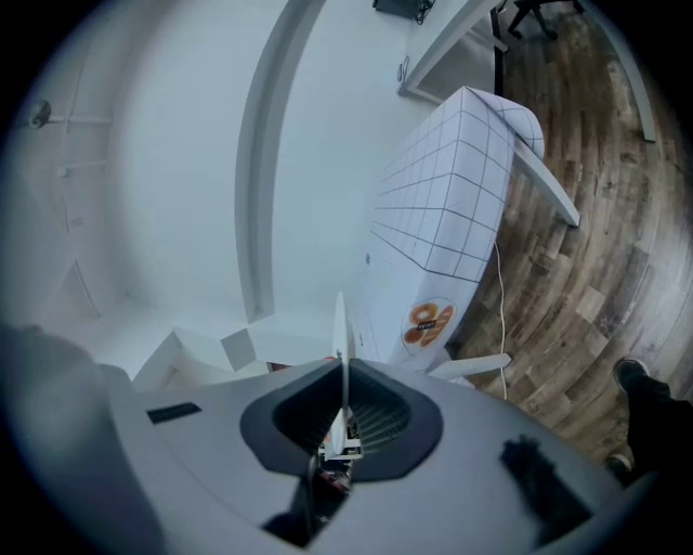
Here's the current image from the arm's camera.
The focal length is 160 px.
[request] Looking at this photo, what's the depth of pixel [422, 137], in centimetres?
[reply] Approximately 29.1 centimetres.
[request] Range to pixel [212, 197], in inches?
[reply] 22.7 inches.
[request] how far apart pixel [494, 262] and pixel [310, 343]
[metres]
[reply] It's about 1.092 metres.
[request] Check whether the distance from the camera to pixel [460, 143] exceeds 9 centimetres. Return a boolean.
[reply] True
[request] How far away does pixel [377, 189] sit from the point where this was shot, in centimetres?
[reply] Around 70.0 centimetres.
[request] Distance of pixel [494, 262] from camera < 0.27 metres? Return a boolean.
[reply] False
